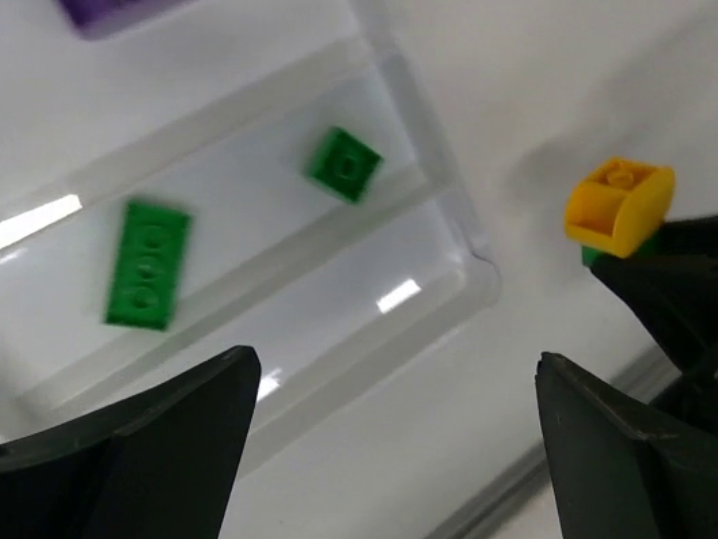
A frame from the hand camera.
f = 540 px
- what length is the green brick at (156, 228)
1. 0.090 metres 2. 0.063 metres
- 2
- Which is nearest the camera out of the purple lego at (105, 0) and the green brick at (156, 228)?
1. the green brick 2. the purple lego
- 2
